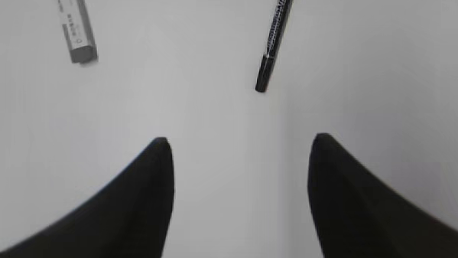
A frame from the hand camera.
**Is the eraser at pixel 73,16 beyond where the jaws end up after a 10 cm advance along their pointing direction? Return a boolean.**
true

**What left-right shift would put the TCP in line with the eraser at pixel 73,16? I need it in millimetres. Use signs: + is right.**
-122

